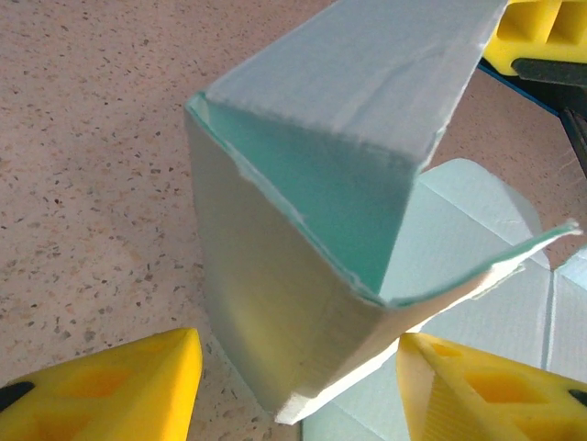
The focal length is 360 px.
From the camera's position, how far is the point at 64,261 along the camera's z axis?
133 mm

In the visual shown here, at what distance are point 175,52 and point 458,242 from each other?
23.2 cm

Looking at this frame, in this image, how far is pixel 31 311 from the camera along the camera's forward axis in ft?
0.389

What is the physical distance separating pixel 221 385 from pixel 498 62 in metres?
0.141

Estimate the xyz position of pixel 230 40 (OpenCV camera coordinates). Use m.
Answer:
(-0.051, -0.144, 0.287)

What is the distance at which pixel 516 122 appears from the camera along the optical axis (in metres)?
0.437

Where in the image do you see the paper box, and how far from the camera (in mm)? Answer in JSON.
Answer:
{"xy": [267, 313], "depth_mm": 79}

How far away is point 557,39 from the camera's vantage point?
101 millimetres

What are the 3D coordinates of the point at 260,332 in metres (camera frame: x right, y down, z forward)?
(-0.008, 0.028, 0.089)

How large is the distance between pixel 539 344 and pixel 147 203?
224 mm

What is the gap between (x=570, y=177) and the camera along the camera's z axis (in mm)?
390

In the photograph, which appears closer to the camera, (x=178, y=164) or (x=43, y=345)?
(x=43, y=345)

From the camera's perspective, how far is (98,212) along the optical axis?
0.150 metres

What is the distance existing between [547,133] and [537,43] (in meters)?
0.445

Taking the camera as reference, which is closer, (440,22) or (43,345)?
(440,22)

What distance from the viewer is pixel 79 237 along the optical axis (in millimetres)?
141

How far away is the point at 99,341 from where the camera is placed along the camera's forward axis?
121 mm

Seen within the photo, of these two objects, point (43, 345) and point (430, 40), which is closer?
point (430, 40)
